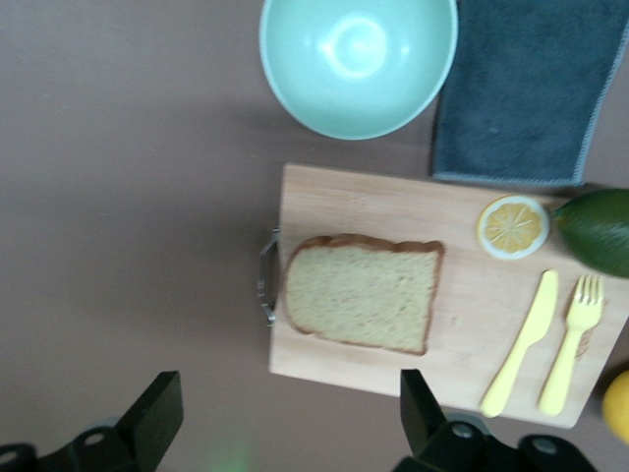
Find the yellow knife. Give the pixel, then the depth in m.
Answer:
519,343, 0.368 m
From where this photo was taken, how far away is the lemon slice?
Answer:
about 0.328 m
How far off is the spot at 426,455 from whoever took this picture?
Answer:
about 0.092 m
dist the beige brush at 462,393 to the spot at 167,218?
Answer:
beige brush not visible
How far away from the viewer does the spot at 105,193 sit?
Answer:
about 0.389 m
